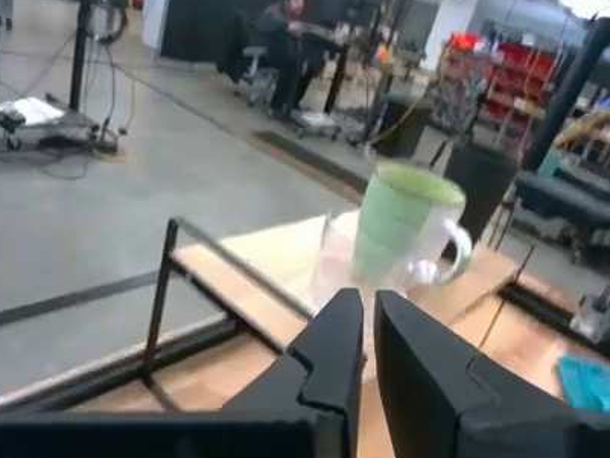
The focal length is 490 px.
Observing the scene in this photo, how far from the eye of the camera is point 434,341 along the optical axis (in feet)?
0.254

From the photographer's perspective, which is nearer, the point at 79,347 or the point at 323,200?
the point at 79,347

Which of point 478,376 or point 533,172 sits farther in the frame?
point 533,172

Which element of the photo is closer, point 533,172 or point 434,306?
point 434,306

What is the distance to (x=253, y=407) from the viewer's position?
60 mm

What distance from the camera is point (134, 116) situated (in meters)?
3.803

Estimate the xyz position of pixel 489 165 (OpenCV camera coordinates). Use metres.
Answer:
(0.197, -0.068, 0.520)

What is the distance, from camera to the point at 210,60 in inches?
224.41

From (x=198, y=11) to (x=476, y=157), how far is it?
5662mm

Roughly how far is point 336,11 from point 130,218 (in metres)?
3.513

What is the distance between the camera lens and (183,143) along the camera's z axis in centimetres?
359.4

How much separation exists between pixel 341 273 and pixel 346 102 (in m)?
5.106

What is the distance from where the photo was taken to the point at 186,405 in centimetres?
50.5

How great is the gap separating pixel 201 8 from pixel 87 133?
2.970 m

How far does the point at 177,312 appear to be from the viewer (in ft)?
6.117

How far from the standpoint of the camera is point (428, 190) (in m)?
0.437

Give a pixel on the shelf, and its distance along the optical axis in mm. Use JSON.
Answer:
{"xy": [271, 256], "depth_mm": 502}

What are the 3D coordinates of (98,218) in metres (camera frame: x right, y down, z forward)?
(-0.995, -0.051, 2.407)
